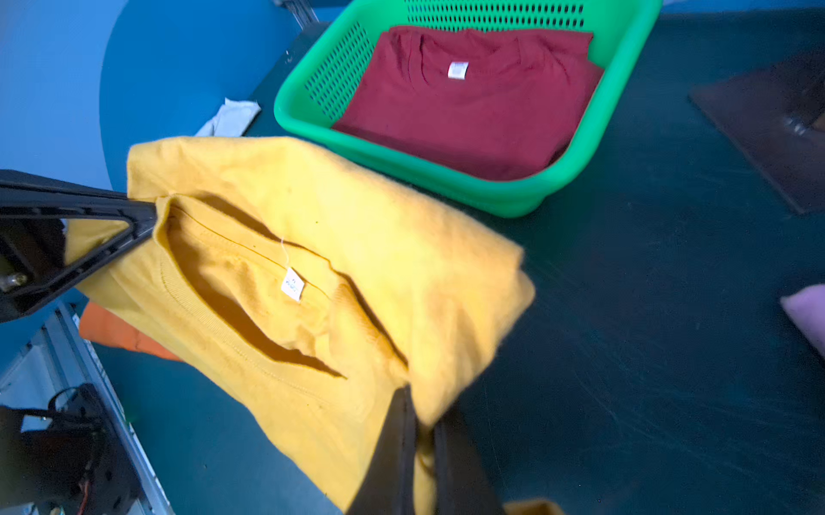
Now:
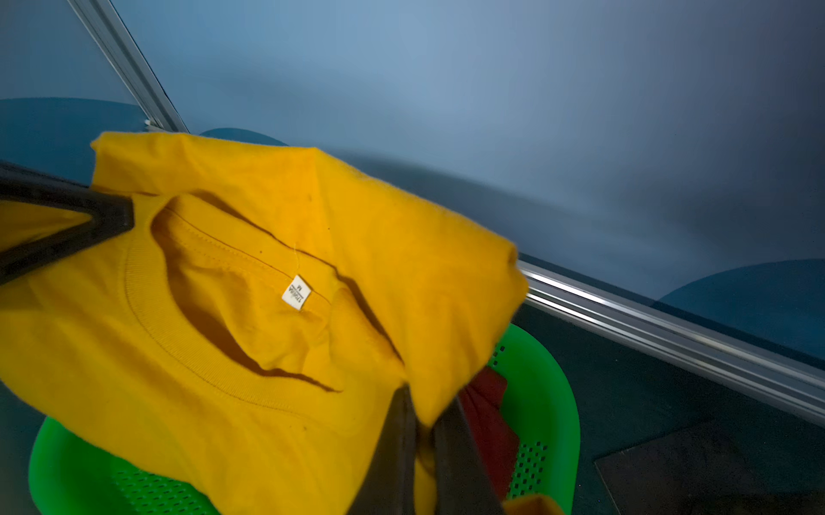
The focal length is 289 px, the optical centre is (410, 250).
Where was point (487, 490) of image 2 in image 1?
on the gripper
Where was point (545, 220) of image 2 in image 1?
out of view
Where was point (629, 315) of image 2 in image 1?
out of view
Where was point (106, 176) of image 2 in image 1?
moved
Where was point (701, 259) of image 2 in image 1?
out of view
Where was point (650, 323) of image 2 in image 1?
out of view
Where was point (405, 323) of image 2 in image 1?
moved
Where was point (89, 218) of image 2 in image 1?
moved
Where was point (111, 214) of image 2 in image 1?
moved
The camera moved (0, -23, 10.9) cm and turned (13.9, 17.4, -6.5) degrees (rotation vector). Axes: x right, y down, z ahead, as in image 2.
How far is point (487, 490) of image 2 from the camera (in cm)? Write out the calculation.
Match in image 1: it moves with the camera, so can't triangulate
Estimated depth ≈ 5.9 cm
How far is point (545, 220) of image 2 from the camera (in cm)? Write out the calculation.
Match in image 1: out of view, so can't triangulate
Estimated depth ≈ 31.8 cm
